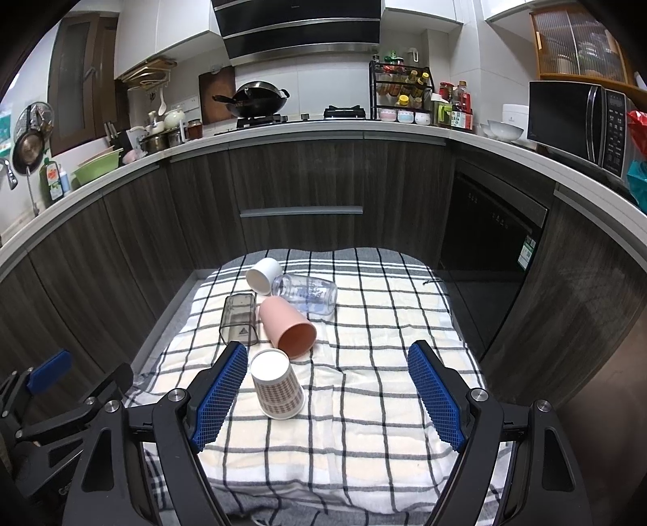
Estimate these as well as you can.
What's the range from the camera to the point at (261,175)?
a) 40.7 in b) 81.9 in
a
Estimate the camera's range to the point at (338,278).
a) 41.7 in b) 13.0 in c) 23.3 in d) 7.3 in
c
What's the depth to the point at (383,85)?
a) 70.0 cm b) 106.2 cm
b
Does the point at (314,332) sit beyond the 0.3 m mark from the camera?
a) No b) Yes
b
